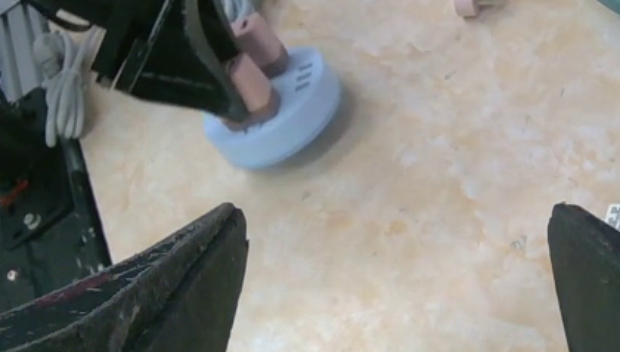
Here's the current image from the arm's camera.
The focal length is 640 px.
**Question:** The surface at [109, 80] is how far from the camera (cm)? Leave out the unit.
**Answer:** 42.4

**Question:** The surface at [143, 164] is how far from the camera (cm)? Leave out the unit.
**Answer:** 60.5

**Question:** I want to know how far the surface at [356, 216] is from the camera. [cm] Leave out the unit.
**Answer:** 46.4

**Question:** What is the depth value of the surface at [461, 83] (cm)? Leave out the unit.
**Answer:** 47.5

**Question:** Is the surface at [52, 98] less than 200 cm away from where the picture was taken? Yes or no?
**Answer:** yes

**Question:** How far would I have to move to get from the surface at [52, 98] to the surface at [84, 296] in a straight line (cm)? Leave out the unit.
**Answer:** 65.1

